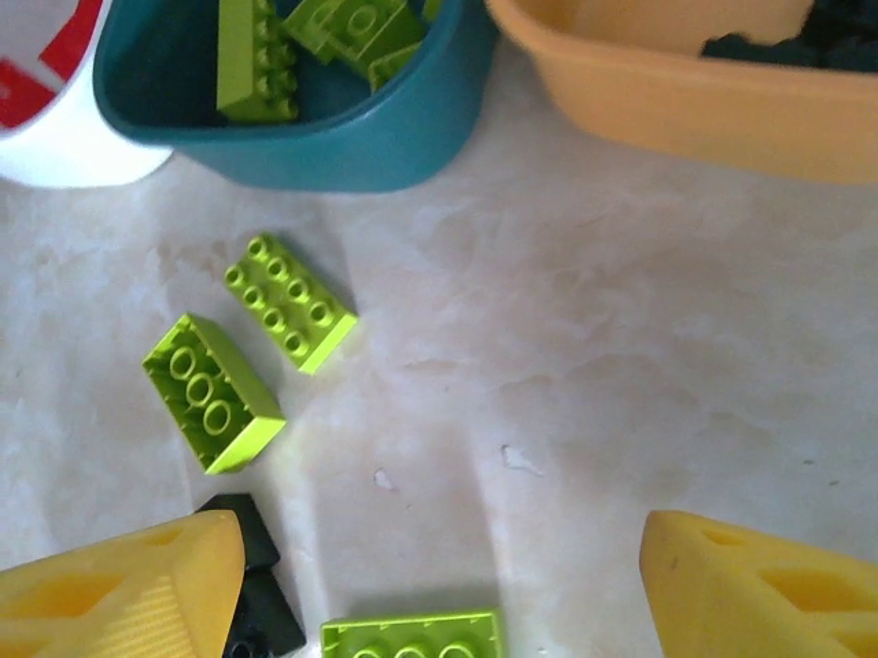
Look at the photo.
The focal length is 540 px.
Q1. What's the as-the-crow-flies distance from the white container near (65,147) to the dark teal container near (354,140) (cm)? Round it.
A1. 17 centimeters

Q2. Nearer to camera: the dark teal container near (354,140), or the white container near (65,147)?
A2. The dark teal container

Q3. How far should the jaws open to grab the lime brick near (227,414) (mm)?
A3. 36 millimeters

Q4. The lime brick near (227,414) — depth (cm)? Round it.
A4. 22 centimeters

